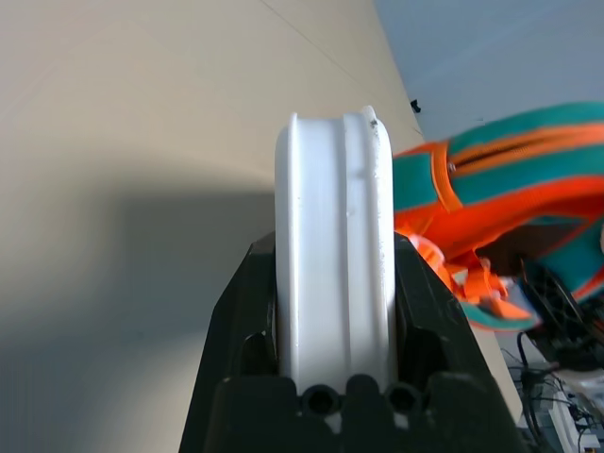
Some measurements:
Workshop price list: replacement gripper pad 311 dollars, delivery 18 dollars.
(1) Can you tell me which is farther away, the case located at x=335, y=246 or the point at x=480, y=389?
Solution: case located at x=335, y=246
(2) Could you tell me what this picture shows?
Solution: A smooth white object sits in front of a black gripper above a pale beige surface, with a teal and orange fabric item and some dark cables off to the right.
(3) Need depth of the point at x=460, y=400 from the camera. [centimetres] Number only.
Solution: 6.1
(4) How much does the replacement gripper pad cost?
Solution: 311 dollars
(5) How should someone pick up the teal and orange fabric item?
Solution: Gently, by its fabric body
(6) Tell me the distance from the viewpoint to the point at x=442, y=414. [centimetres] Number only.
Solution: 5.9
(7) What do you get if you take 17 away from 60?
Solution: 43
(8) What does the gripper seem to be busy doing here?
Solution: Holding or moving a white object
